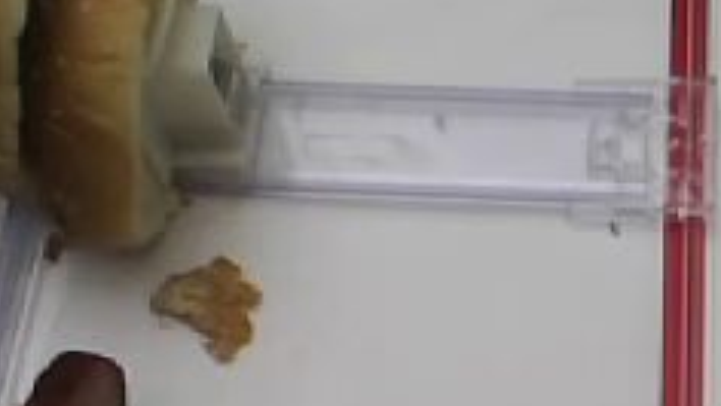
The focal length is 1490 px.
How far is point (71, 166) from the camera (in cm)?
31.9
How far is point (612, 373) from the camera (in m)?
0.35
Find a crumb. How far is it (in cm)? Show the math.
Pixel: (212, 297)
Opposite edges: (180, 275), (252, 331)
Size in the image = √((252 - 180)² + (331 - 275)²) = 91 px
True size ≈ 2.3 cm
Distance = focal length × true size / size in the image = 1490 × 2.3 / 91 = 37.7 cm
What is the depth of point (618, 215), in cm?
36.8
